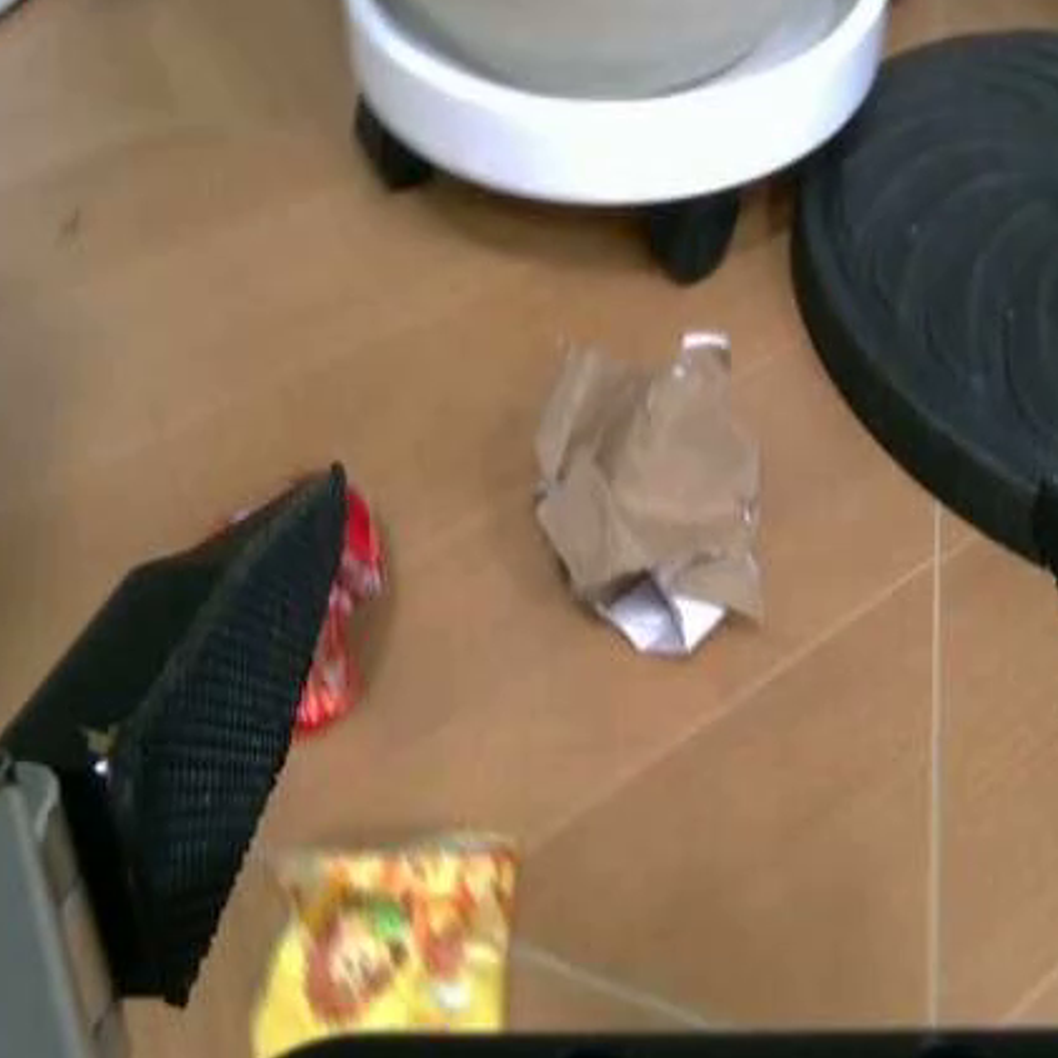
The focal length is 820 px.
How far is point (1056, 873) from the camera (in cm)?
35.1
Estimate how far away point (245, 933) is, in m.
0.34
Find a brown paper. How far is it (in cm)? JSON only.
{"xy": [654, 493], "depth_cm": 39.0}
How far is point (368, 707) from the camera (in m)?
0.40
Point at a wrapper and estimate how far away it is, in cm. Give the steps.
Position in the image: (385, 946)
Edge pixels: (269, 958), (512, 934)
Apparent size = √((512 − 269)² + (958 − 934)²) = 244 px
Real size ≈ 9.3 cm
Distance from the camera = focal length × real size / apparent size = 820 × 9.3 / 244 = 31.3 cm
